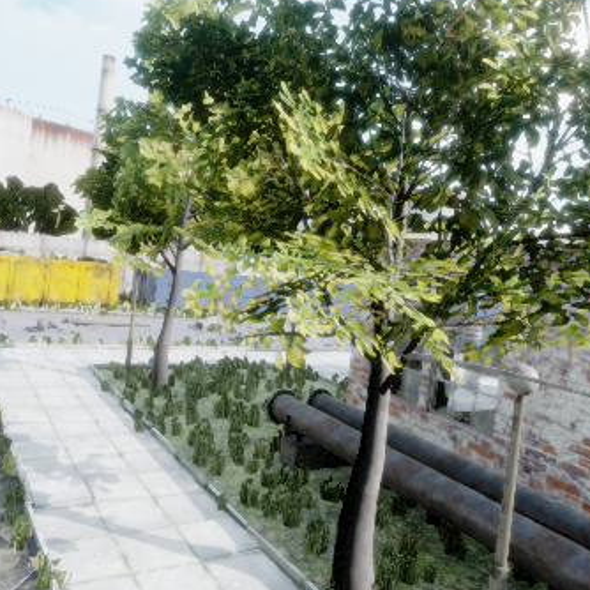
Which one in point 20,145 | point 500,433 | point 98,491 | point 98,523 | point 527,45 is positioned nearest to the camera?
point 527,45

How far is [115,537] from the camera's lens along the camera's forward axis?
26.9 ft

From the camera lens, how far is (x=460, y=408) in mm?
19216

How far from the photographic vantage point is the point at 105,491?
31.0ft

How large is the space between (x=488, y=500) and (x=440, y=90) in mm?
6004

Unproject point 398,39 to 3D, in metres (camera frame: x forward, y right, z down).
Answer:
(4.21, 0.74, -1.90)

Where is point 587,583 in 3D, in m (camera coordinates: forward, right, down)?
(7.06, 3.18, 3.19)

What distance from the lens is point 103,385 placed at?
50.1 feet

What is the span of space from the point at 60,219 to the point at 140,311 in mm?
13122

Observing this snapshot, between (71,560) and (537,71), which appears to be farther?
(71,560)

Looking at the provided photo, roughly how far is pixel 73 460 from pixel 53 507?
1925 mm

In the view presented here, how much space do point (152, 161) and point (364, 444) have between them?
36.4ft

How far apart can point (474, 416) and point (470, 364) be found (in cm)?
1016

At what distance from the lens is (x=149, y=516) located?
29.5ft

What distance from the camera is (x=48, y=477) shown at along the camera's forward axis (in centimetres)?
970

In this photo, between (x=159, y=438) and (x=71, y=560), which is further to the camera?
(x=159, y=438)

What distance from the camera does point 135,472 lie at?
10504 mm

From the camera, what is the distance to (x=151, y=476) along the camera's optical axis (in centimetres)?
1047

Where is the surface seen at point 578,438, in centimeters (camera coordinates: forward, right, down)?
(1071, 478, 243)

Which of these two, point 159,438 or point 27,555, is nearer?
point 27,555

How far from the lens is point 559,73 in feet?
14.1

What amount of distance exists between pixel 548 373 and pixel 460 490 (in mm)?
3613

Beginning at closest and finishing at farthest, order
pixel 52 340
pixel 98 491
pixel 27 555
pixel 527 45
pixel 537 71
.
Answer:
pixel 537 71, pixel 527 45, pixel 27 555, pixel 98 491, pixel 52 340
